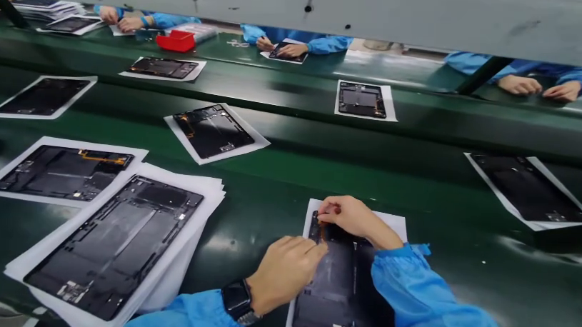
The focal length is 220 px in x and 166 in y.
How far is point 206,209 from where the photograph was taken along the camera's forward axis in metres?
0.402

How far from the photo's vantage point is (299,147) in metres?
0.591

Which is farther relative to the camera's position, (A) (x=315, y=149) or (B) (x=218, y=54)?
(B) (x=218, y=54)

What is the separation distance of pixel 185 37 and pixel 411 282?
1.166 metres

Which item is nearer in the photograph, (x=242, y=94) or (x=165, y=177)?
(x=165, y=177)

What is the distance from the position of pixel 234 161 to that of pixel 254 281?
31.9 cm

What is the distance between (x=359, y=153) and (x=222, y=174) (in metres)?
0.357

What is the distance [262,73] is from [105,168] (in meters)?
0.660

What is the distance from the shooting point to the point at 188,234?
0.370 metres

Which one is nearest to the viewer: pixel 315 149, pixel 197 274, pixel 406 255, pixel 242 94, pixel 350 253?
pixel 406 255

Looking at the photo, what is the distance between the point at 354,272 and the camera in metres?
0.432

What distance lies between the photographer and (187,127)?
1.918ft

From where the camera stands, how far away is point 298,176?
0.528 meters

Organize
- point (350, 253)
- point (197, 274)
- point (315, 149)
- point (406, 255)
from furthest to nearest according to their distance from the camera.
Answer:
point (315, 149) > point (350, 253) > point (197, 274) > point (406, 255)

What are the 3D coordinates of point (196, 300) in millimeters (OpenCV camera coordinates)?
(-131, 244, 313)

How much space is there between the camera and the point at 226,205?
1.554 ft

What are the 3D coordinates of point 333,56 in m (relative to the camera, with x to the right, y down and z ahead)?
(0.185, -0.630, 0.945)

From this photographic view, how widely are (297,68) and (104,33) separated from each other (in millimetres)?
930

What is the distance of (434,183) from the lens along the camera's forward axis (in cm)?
58.6

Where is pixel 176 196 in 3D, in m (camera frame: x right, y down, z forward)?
(-0.217, 0.080, 0.405)

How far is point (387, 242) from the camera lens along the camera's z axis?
1.223ft

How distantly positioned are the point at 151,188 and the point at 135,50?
0.885m

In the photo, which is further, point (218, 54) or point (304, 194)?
point (218, 54)
